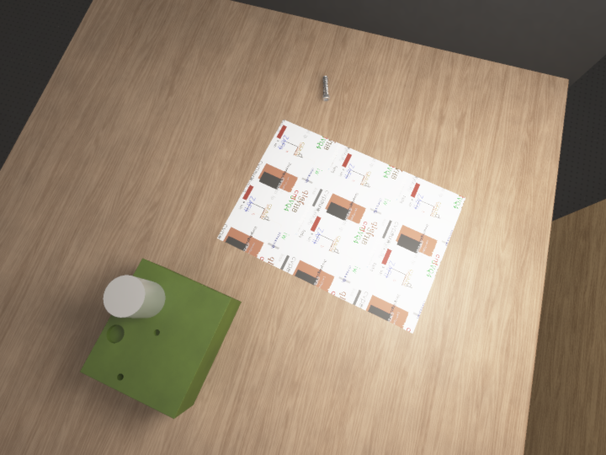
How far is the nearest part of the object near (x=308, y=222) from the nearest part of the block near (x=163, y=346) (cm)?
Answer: 6.3
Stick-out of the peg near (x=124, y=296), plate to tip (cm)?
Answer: 5.5
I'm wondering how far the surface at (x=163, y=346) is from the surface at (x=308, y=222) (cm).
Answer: 24.4
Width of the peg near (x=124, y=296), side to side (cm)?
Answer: 4.3
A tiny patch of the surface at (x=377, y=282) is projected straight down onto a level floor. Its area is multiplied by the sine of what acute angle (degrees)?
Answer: 90
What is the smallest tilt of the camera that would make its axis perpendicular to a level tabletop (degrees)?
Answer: 15
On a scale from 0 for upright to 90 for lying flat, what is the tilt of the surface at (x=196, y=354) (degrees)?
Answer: 90
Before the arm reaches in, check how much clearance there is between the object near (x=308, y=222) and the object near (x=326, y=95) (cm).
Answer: 5.4
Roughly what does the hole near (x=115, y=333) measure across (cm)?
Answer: 2.0
